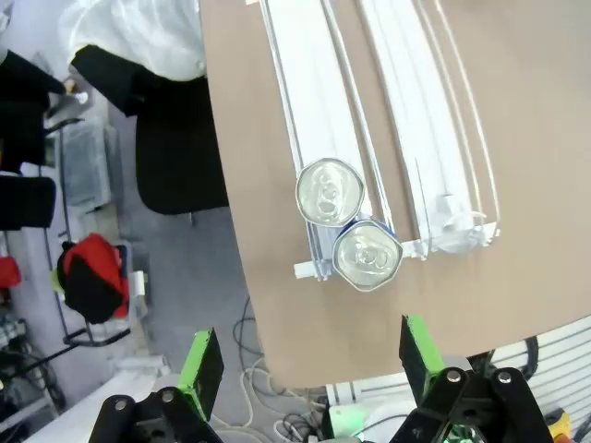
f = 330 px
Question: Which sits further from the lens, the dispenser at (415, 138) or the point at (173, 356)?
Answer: Probably the point at (173, 356).

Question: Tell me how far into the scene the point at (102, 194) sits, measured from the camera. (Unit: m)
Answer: Maybe 1.266 metres.

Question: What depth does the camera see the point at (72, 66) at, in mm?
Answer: The camera is 673 millimetres from the point at (72, 66).

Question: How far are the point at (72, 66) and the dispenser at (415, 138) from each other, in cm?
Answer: It's about 85.5 centimetres.

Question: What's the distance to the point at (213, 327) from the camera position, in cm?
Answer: I'd estimate 139.1 centimetres.

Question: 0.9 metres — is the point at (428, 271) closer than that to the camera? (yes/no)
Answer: Yes

